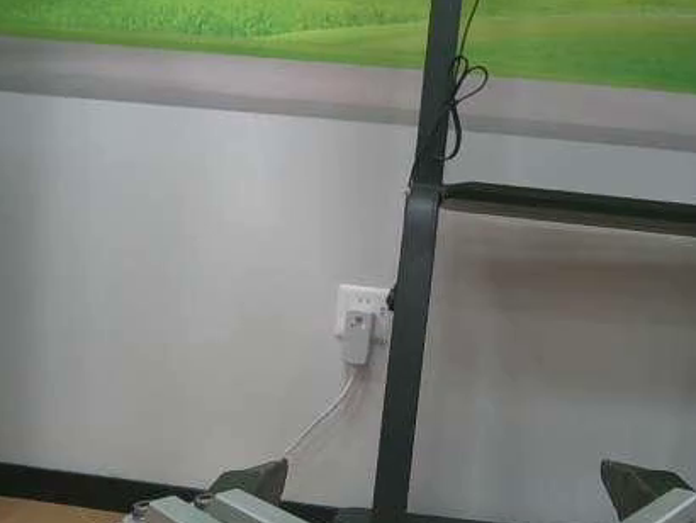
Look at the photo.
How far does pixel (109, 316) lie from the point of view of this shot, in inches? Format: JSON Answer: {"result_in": 45.1}
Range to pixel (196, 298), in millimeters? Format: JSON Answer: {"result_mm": 1118}
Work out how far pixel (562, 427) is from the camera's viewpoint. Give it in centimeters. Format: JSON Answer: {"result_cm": 102.5}
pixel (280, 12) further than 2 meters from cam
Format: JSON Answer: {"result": false}
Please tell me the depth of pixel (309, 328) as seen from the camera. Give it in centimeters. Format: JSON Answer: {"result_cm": 108.7}
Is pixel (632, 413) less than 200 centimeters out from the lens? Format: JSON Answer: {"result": true}
